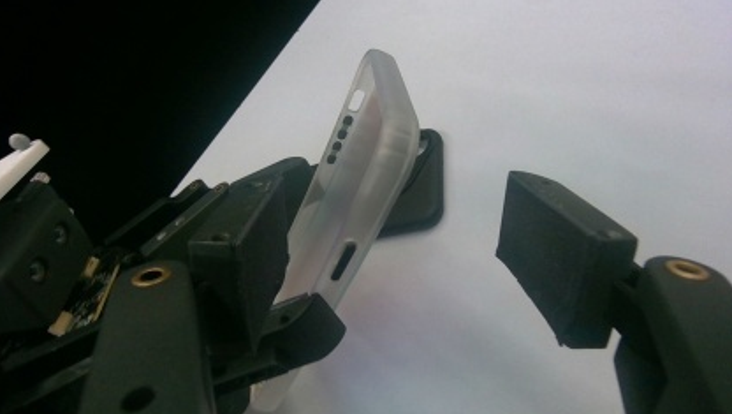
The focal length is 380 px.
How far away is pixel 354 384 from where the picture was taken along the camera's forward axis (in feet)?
0.73

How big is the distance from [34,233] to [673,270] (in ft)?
0.60

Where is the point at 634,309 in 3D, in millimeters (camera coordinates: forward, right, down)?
(70, 50, 19)

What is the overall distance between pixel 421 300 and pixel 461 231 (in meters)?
0.05

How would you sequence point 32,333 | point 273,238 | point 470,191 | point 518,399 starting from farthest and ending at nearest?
point 470,191
point 518,399
point 32,333
point 273,238

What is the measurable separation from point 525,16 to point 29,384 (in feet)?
1.16

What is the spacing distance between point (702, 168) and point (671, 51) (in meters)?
0.08

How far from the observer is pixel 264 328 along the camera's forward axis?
0.11 metres

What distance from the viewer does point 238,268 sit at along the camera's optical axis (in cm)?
7.2

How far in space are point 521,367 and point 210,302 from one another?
159mm

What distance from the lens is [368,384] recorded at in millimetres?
217

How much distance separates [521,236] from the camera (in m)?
0.10

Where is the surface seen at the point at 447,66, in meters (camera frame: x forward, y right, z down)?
(0.311, 0.067, -0.115)

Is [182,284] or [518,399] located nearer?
[182,284]

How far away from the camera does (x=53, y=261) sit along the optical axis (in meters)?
0.14

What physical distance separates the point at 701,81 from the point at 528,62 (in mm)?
99

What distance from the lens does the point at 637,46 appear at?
228mm

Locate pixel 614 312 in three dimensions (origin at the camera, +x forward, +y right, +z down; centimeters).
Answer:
(7.6, 5.0, 2.1)

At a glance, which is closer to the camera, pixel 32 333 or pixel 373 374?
pixel 32 333

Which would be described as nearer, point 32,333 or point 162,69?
point 32,333

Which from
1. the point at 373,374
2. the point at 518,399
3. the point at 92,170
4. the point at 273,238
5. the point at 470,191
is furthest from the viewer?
the point at 92,170

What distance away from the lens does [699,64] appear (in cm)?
20.3

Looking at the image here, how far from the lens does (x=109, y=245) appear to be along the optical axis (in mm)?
174
